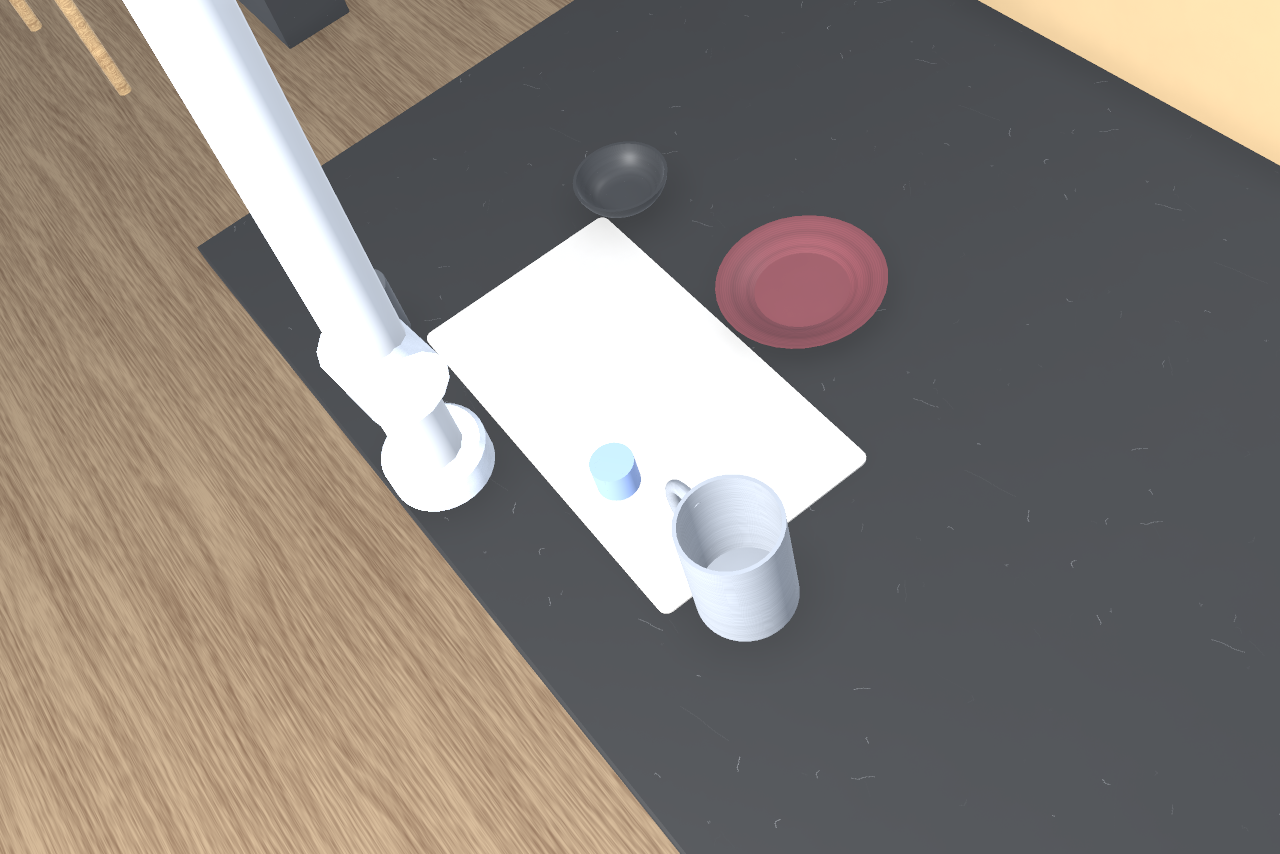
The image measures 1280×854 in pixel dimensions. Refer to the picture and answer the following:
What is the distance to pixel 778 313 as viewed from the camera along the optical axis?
106.4 cm

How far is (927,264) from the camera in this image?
3.512 ft

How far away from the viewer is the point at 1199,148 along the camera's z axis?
108.5 centimetres

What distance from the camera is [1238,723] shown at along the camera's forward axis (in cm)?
81.4

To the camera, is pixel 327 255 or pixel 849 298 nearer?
pixel 327 255

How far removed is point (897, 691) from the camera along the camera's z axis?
869 millimetres

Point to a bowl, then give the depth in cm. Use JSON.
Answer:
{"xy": [620, 179], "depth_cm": 118.9}

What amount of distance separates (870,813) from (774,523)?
205 mm

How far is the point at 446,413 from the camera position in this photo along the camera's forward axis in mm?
984

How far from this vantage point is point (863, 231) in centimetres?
108.0

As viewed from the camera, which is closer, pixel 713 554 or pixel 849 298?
pixel 713 554

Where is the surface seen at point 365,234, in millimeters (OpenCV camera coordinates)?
(-268, -188, 1221)

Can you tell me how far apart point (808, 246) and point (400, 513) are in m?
0.930

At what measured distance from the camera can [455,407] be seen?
1036 millimetres

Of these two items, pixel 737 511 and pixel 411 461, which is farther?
pixel 411 461

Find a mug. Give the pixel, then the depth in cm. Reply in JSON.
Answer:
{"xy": [735, 541], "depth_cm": 93.8}

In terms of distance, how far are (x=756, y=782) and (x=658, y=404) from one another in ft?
1.075

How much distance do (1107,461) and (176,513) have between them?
56.60 inches

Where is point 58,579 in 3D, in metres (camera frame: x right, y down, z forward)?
(-0.873, 0.229, 1.880)
